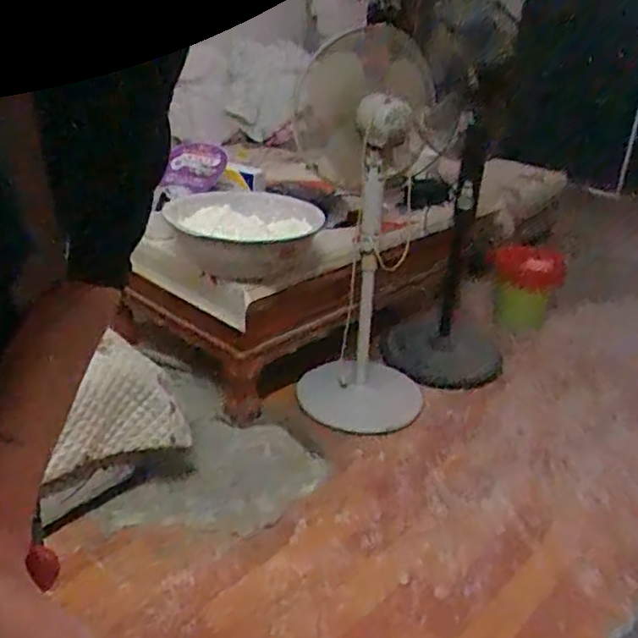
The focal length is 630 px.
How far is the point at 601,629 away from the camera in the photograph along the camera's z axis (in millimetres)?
1258

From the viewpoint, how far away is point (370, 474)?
1691mm

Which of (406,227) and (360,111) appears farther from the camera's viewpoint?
(406,227)

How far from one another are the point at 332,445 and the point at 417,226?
739mm

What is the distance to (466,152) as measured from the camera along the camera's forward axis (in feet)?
6.673

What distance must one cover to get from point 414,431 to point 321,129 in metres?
0.951

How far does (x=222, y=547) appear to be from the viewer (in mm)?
1427

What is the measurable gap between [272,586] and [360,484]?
1.298 ft

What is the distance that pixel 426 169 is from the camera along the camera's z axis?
1975 mm

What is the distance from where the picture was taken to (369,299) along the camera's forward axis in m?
1.946

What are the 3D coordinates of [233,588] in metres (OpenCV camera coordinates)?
(-0.182, 0.572, 1.346)

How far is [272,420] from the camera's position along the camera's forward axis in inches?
73.72

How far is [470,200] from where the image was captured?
2040mm

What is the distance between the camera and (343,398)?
1.918 metres

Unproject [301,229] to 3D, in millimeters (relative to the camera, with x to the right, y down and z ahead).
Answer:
(-46, -236, 1673)

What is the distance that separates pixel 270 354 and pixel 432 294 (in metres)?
0.557

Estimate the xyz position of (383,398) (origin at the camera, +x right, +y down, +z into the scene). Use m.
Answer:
(0.196, 0.239, 1.914)

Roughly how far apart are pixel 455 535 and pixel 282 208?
948 millimetres

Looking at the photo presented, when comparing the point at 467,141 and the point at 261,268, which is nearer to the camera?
the point at 261,268

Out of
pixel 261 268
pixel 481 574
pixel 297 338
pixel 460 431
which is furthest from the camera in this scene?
pixel 297 338

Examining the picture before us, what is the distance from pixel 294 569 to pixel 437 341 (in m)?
0.914

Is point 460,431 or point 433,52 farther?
point 433,52

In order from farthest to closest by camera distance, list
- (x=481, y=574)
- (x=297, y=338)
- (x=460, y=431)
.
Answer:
(x=297, y=338) > (x=460, y=431) > (x=481, y=574)
